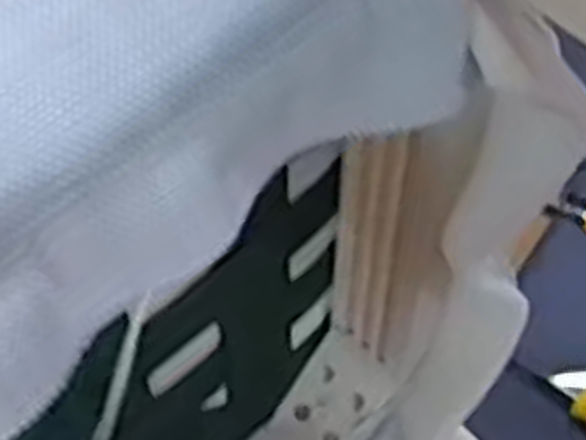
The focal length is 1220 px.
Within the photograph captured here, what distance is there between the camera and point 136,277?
1.065 ft

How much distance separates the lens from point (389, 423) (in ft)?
2.20

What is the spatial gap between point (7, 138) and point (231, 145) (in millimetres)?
63

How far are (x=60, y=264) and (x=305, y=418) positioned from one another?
0.41 metres

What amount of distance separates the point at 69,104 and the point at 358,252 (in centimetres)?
31.1

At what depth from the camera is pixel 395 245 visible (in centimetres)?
56.2

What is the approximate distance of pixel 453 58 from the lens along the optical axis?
363mm

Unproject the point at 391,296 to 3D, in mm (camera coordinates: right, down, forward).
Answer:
(48, 38, 597)

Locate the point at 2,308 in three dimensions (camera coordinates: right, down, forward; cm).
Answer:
(-7.0, 2.2, 30.2)

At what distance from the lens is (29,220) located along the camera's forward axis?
30.0 cm

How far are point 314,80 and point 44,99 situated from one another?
0.08 meters

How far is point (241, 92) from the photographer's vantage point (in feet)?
1.07

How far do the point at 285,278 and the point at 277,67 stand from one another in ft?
0.89

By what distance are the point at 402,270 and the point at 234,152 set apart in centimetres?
25.4

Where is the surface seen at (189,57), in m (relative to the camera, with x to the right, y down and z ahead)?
(-0.025, -0.040, 0.313)

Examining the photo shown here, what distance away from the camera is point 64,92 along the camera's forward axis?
298 mm

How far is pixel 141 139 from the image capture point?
0.31 meters

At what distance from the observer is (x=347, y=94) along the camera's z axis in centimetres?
35.0
